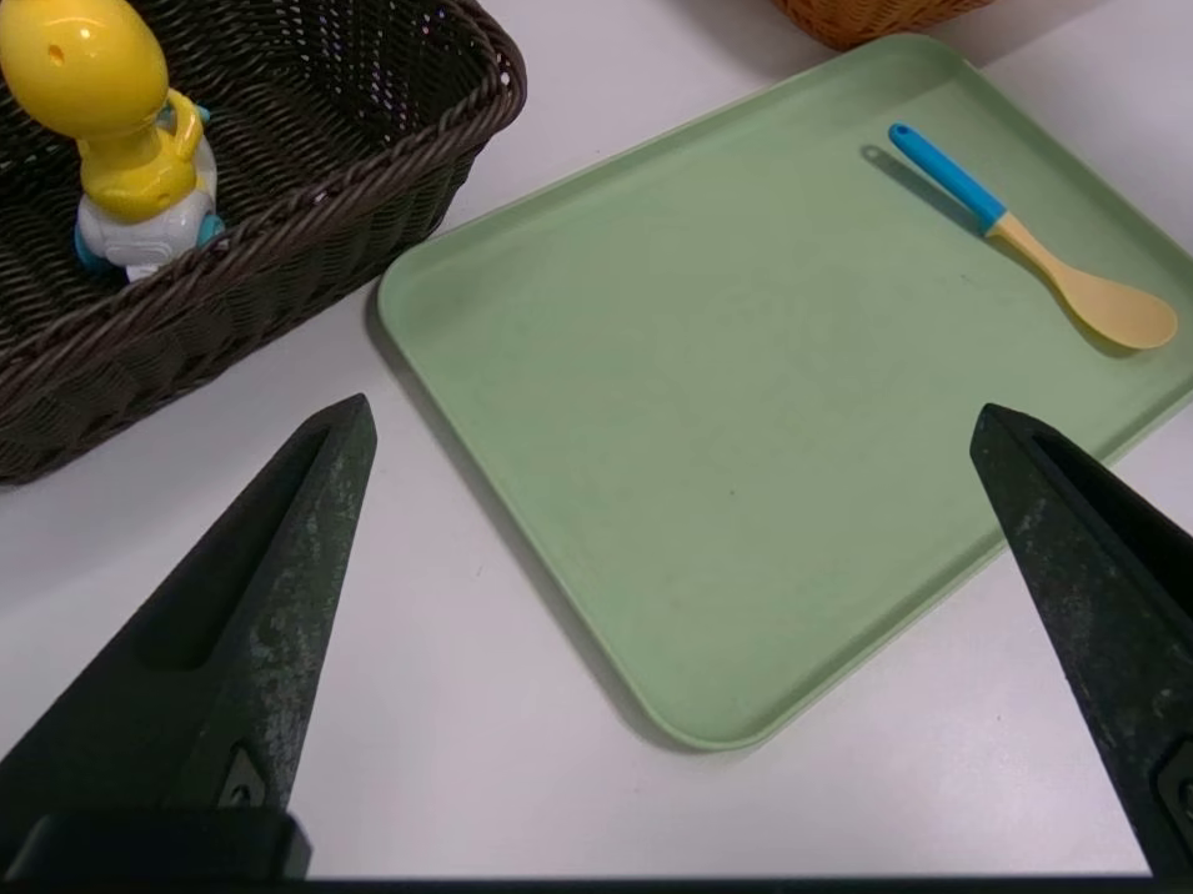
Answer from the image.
Would a ruler show the green tray as wider than 200 millimetres?
[1] Yes [2] No
Answer: [1]
Camera distance of the green tray?
[1] 241 millimetres [2] 392 millimetres
Answer: [2]
Compute the norm of the vector from the blue handle at (912, 142) to the yellow spoon at (1117, 309).
[1] 67 millimetres [2] 137 millimetres
Answer: [2]
